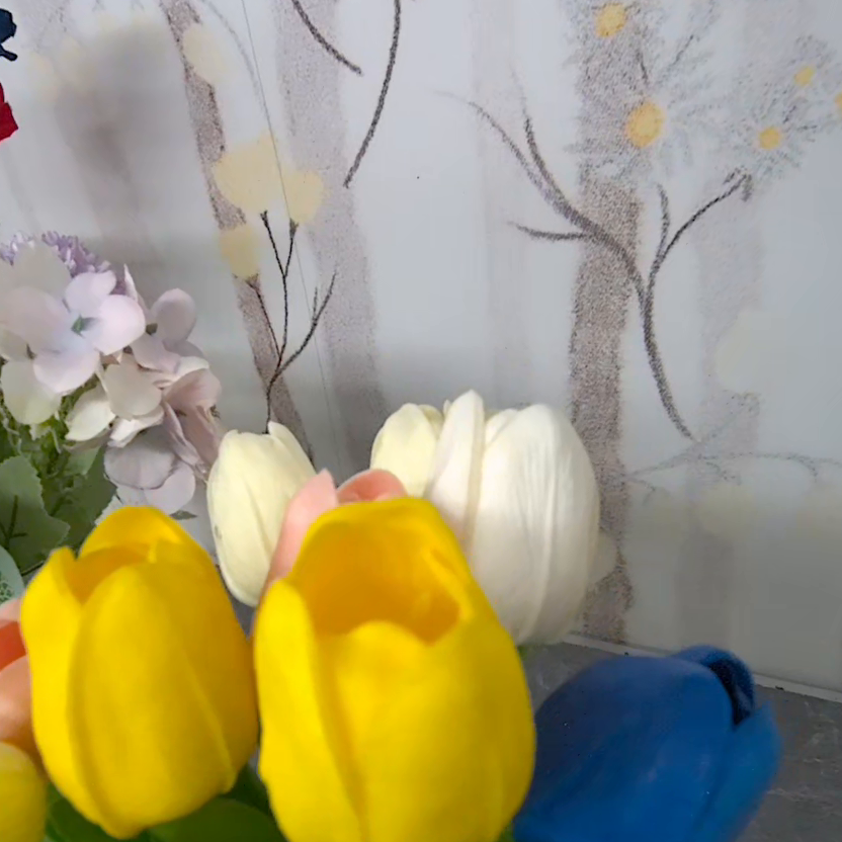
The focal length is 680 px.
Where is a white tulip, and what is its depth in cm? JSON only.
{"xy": [511, 487], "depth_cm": 12.6}
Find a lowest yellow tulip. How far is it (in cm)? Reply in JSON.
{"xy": [141, 655], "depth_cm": 9.3}
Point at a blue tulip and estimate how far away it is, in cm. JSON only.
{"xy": [653, 731], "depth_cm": 9.8}
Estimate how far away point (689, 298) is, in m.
0.387
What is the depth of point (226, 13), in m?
0.425
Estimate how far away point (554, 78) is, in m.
0.363
